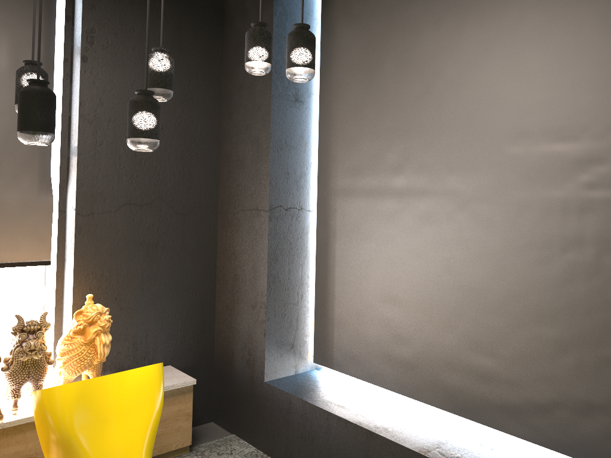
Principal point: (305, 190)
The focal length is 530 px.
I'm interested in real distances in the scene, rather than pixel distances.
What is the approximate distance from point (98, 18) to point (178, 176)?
4.06 feet

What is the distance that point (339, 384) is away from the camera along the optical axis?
146 inches

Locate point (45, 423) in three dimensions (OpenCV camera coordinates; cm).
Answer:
(-121, 108, 245)

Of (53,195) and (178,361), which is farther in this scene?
(178,361)

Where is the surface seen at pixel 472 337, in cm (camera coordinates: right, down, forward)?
(94, 83, 298)

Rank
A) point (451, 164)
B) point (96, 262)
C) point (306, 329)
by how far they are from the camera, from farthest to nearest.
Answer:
point (306, 329) > point (96, 262) > point (451, 164)

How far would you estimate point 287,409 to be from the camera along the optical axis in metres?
3.52

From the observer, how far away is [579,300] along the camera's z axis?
255 centimetres

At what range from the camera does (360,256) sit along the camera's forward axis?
144 inches

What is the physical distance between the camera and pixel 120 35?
3755 millimetres

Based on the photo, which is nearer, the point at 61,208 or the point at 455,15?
the point at 455,15

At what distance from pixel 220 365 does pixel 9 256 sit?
68.3 inches

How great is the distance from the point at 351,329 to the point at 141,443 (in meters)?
1.57

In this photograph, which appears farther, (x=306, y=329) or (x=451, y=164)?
(x=306, y=329)

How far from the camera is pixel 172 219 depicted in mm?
4009

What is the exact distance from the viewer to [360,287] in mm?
3641

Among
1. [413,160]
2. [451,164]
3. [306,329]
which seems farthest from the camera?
[306,329]

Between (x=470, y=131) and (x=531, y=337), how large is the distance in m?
1.16

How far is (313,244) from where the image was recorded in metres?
4.03

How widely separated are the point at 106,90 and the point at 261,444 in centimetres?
272

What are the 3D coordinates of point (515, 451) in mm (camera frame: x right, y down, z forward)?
(1094, 1358, 2745)

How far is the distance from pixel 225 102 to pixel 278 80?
24.4 inches

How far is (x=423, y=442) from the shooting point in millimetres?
2833
